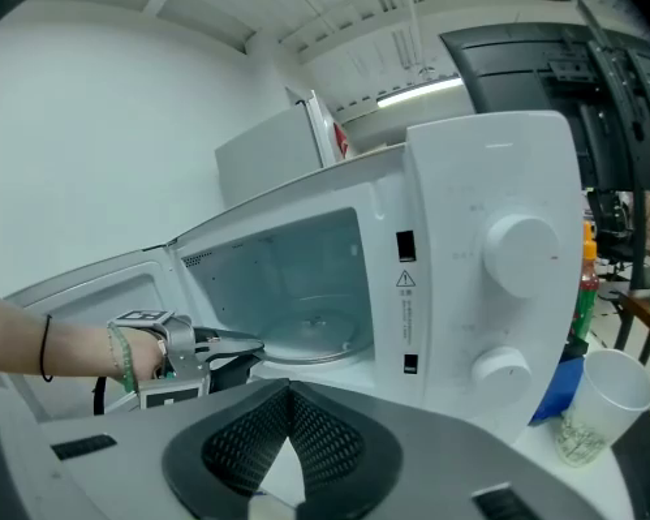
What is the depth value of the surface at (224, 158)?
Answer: about 0.861 m
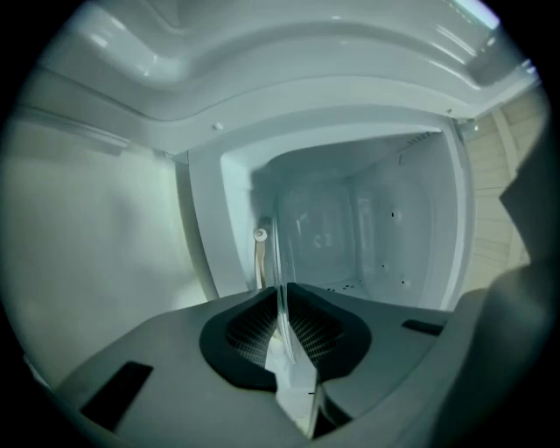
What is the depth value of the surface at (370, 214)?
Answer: about 0.246 m
